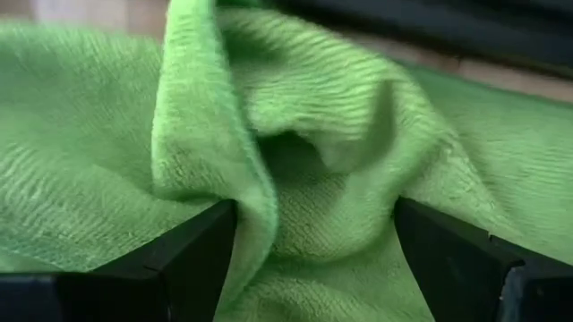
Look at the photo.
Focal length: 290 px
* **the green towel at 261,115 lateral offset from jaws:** left: 20 millimetres
